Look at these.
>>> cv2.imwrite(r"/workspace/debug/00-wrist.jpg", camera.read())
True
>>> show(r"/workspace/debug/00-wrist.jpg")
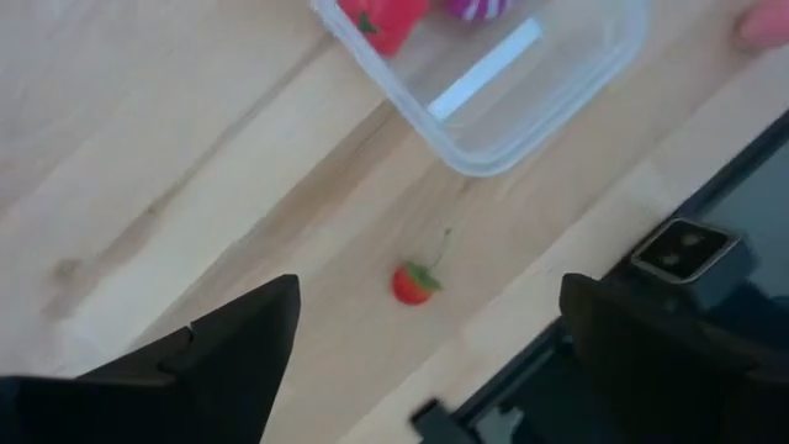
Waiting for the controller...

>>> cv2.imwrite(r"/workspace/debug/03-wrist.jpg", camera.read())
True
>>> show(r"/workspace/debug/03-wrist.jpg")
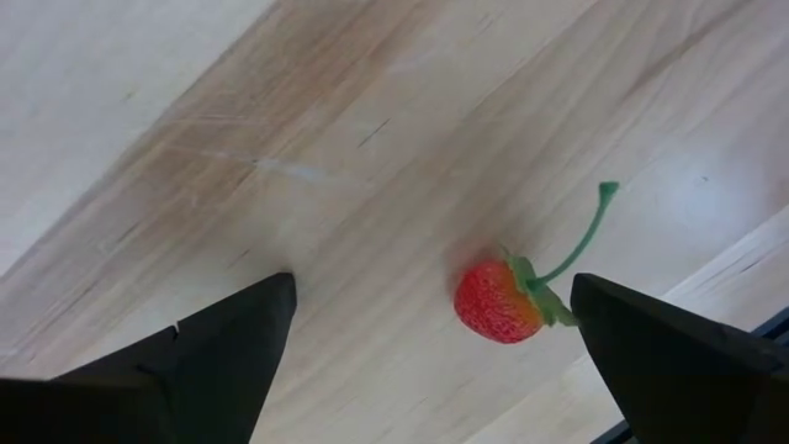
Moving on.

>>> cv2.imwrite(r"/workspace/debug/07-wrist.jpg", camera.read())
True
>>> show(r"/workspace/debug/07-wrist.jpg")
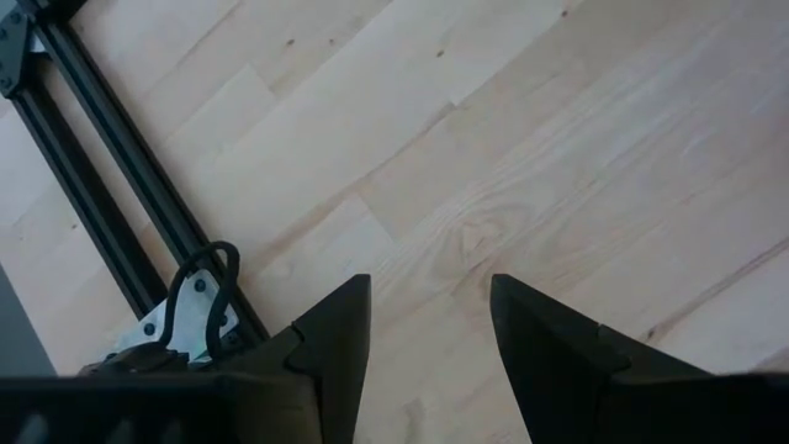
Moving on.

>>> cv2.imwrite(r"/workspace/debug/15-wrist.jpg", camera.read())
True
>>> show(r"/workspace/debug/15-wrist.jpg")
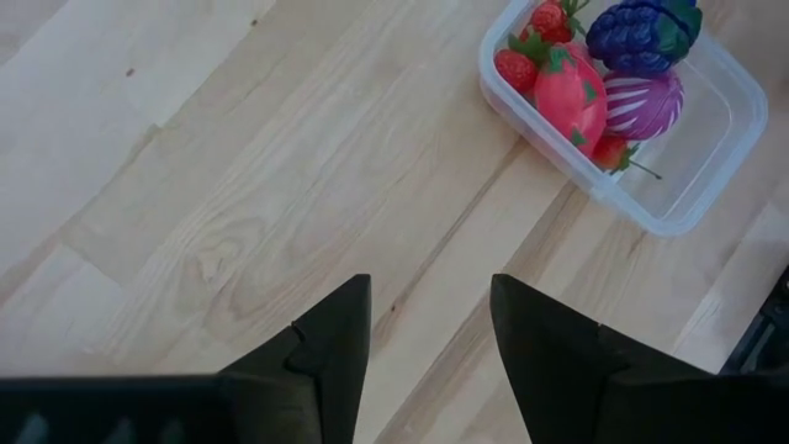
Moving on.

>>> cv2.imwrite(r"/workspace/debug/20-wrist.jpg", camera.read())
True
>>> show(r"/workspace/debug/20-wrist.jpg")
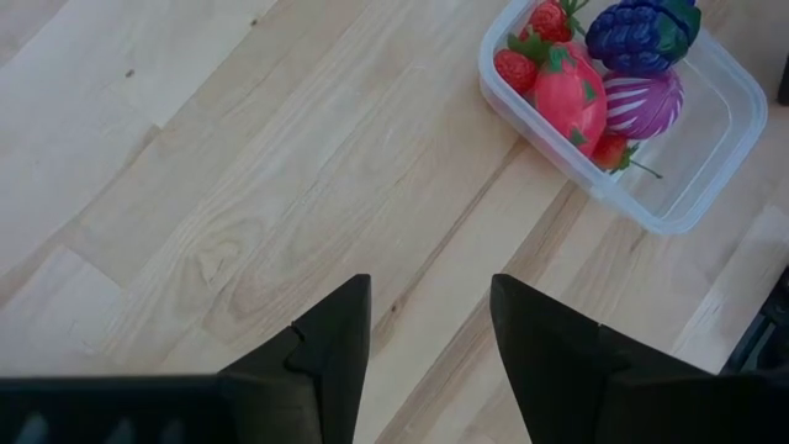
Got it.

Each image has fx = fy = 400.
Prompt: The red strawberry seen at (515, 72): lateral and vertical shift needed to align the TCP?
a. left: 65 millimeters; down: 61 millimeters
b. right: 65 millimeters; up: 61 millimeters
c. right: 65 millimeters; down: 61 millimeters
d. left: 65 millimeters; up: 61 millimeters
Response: b. right: 65 millimeters; up: 61 millimeters

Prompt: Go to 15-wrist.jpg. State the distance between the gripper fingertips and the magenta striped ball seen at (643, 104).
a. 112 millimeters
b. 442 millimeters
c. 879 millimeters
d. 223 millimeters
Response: d. 223 millimeters

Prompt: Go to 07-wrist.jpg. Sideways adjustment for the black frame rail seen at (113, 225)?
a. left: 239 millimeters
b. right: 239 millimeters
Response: a. left: 239 millimeters

